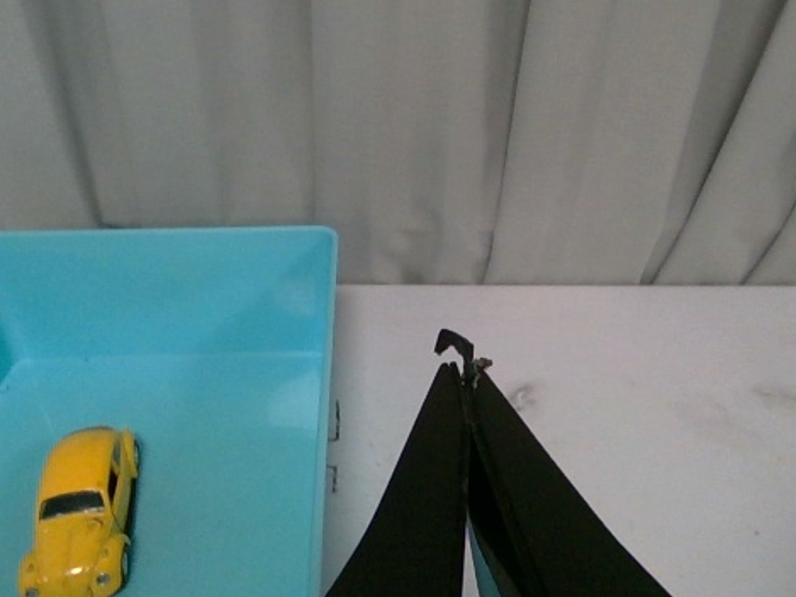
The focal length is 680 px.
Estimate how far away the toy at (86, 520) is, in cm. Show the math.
Actual size ≈ 4.3 cm
Opposite edges: (35, 515), (126, 525)
Size in the image = sqrt((126 - 35)^2 + (525 - 515)^2) = 92 px
Depth = focal length * actual size / size in the image = 680 * 4.3 / 92 = 31.8 cm
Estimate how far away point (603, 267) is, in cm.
54.9
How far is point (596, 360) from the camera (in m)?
0.489
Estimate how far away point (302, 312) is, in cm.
46.5
